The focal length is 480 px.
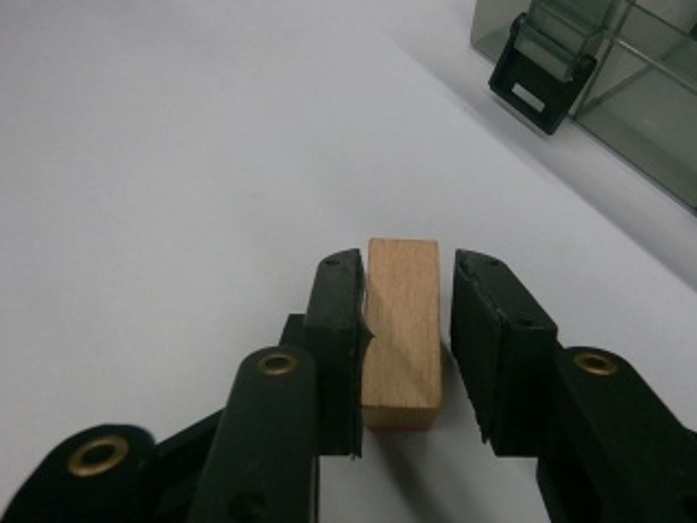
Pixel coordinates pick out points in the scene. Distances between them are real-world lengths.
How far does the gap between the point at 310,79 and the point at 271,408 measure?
0.134m

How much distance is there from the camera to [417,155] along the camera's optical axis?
14.5 centimetres

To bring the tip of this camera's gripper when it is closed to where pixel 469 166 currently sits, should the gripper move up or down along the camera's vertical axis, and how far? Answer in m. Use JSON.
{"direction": "up", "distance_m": 0.035}

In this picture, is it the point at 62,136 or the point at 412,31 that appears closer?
the point at 62,136

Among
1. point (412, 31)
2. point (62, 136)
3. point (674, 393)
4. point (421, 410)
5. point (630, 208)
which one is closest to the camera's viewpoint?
point (421, 410)

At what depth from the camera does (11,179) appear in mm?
146

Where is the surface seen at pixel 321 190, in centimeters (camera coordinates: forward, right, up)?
(14.0, -0.8, 2.1)

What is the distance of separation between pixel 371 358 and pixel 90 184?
0.369ft

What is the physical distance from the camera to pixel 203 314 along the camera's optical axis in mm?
122

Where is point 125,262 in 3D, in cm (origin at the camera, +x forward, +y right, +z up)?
(13.0, -6.0, 0.0)

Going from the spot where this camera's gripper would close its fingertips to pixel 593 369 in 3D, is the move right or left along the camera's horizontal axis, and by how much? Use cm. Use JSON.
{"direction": "right", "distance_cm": 2.0}

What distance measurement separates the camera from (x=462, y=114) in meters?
0.153

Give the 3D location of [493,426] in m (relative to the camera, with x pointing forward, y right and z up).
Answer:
(0.073, 0.023, -0.026)

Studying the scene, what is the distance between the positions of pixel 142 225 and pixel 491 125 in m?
0.110

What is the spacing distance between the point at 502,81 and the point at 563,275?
0.066 meters

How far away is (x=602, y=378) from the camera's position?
0.201ft

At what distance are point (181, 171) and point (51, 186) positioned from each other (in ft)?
0.127

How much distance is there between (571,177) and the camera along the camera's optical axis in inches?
5.46

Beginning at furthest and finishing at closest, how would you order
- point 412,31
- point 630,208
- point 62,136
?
point 412,31 > point 62,136 > point 630,208

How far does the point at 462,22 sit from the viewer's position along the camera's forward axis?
177mm

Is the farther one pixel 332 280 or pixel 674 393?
pixel 674 393

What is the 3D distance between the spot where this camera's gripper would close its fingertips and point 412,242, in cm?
2.7

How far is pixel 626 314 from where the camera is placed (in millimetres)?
117

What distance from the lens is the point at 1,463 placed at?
0.106 m

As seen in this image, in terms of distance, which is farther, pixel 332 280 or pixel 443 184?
pixel 443 184

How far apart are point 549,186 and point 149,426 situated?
0.405ft

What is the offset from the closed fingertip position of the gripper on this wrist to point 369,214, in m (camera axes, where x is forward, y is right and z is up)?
(0.023, -0.007, 0.020)
